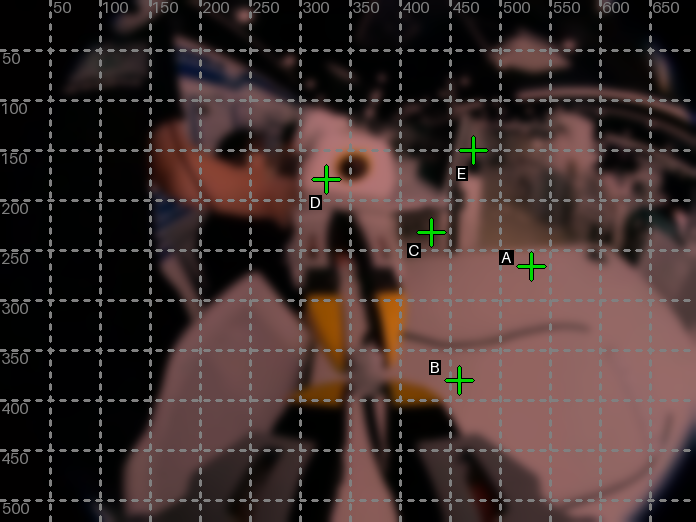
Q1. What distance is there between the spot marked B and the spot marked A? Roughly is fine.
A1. 0.4m.

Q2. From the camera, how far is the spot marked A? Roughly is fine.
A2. 0.5m.

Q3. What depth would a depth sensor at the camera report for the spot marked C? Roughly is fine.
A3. 2.3m.

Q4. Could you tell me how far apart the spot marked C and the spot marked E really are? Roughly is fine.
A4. 3.2m.

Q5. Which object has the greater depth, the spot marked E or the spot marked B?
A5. The spot marked E.

